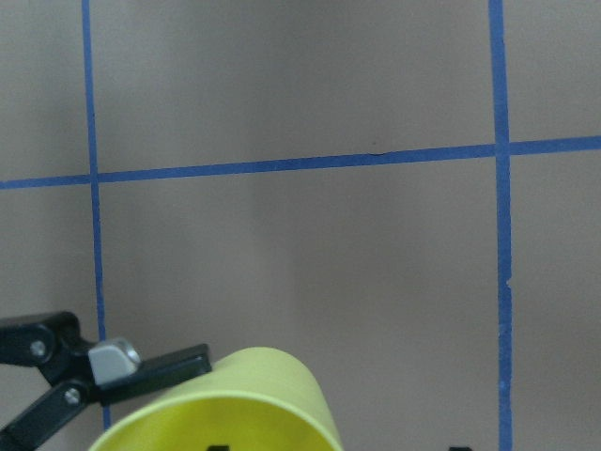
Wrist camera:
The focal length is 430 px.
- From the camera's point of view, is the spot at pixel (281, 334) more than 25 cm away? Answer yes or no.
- yes
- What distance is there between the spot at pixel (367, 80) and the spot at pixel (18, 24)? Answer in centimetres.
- 41.0 cm
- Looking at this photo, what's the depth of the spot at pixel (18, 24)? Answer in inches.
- 19.2 in
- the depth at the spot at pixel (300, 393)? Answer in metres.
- 0.142 m
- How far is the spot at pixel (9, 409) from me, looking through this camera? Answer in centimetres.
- 50.7 cm
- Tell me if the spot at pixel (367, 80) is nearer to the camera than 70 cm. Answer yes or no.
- yes
